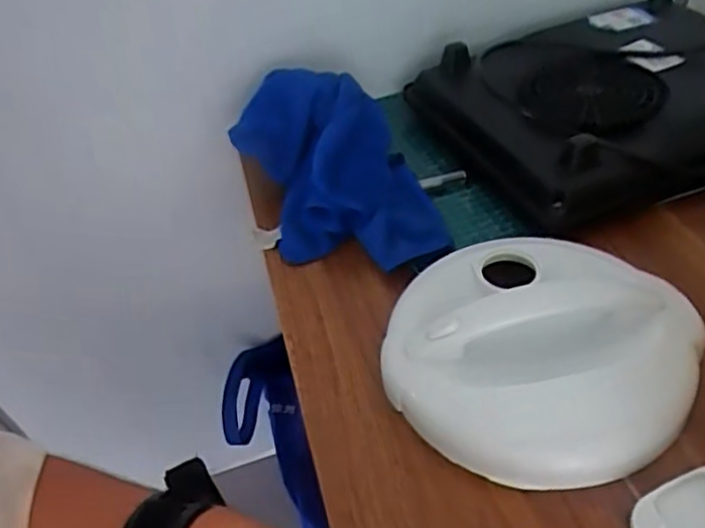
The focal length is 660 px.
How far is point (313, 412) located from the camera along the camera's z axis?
1.479 ft

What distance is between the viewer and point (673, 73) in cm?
61.4

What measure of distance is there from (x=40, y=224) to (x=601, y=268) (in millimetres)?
701

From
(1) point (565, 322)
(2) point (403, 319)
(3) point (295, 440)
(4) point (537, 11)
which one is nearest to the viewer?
(1) point (565, 322)

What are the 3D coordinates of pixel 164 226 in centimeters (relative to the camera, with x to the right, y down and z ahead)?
(-23.4, -4.7, 82.2)

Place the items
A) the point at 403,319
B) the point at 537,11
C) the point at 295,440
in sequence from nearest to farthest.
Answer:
the point at 403,319, the point at 537,11, the point at 295,440

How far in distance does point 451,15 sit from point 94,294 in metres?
0.618

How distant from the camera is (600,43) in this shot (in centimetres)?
68.2

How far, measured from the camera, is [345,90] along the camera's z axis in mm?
597

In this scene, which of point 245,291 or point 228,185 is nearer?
point 228,185

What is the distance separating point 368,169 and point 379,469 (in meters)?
0.265

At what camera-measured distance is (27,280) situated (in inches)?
36.58

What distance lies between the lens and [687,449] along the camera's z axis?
397mm

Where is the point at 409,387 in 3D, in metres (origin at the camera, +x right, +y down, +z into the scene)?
(0.037, 0.080, 0.425)

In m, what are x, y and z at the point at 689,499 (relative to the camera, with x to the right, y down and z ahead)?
(0.184, 0.129, 0.360)

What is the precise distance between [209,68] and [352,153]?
152mm

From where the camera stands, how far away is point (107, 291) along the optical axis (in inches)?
36.75

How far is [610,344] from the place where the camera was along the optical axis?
41.7cm

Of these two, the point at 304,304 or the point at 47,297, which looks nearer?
the point at 304,304

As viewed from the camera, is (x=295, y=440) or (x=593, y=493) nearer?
(x=593, y=493)

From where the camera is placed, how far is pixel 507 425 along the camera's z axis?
38.8cm

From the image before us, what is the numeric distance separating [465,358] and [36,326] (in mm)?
774

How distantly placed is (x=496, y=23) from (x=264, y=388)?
0.619 metres
